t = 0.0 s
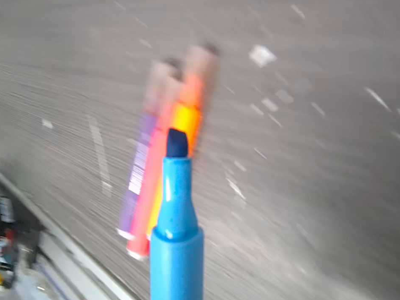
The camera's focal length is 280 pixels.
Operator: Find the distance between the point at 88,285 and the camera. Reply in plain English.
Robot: The range from the camera to the point at 88,285 is 27.5 centimeters.
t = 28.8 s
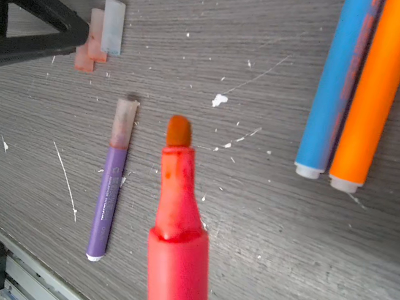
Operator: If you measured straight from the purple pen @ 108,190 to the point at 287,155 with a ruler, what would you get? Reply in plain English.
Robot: The distance separating the purple pen @ 108,190 and the point at 287,155 is roughly 13.8 centimeters.
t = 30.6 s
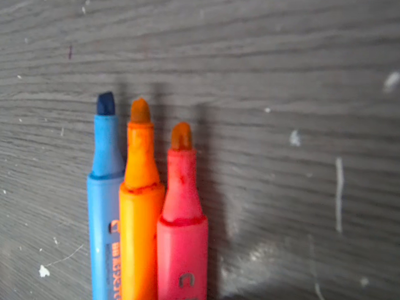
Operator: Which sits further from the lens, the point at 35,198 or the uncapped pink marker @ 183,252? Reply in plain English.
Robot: Out of the uncapped pink marker @ 183,252 and the point at 35,198, the one further from the camera is the point at 35,198.
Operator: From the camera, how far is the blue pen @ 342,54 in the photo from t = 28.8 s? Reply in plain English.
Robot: The z-distance from the camera to the blue pen @ 342,54 in the photo from t = 28.8 s is 14.4 centimeters.
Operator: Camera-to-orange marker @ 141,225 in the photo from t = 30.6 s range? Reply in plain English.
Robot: The z-distance from the camera to the orange marker @ 141,225 in the photo from t = 30.6 s is 8.6 centimeters.
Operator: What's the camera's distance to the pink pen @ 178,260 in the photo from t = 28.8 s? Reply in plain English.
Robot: The camera is separated from the pink pen @ 178,260 in the photo from t = 28.8 s by 6.1 centimeters.
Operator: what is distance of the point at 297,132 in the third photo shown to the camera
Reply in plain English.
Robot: The depth at the point at 297,132 in the third photo shown is 7.1 centimeters.
